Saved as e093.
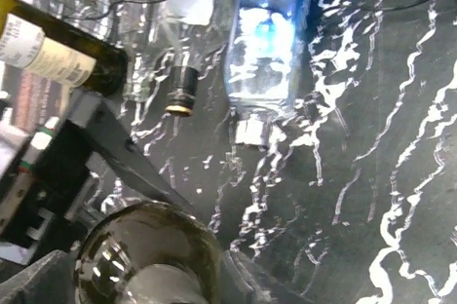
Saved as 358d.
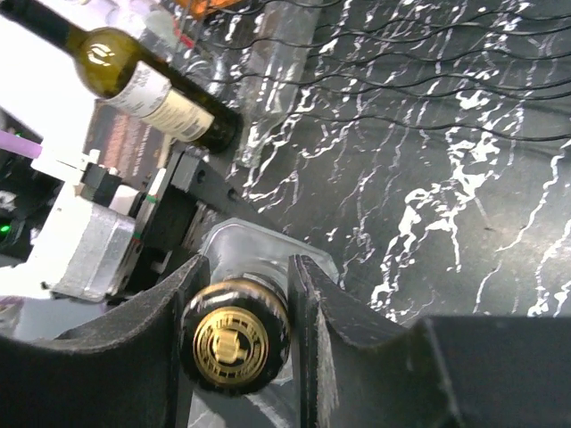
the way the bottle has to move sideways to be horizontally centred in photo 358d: right.
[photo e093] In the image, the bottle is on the left.
